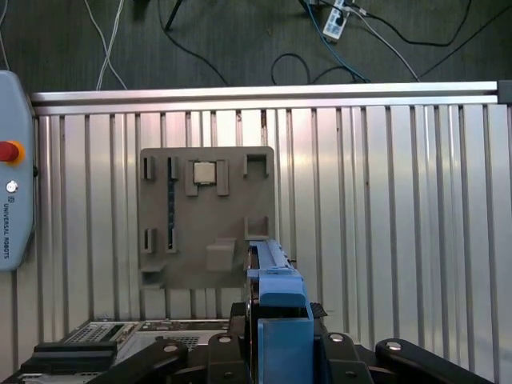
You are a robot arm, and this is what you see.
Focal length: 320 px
- How wide must the gripper open to fit around the small square chip located at (x=206, y=173)?
(a) 3.2 centimeters
(b) 5.0 centimeters
(c) 2.1 centimeters
- (a)
- What's the z-distance of the small square chip located at (x=206, y=173) from the camera?
(a) 81.4 centimeters
(b) 137.1 centimeters
(c) 48.3 centimeters
(d) 230.8 centimeters
- (c)
- Find the depth of the grey fixture plate located at (x=206, y=220).
(a) 48.9 centimeters
(b) 21.9 centimeters
(c) 14.6 centimeters
(d) 32.7 centimeters
- (a)
- Tell me the distance from the camera to the teach pendant located at (x=12, y=208).
(a) 90.5 centimeters
(b) 45.9 centimeters
- (b)
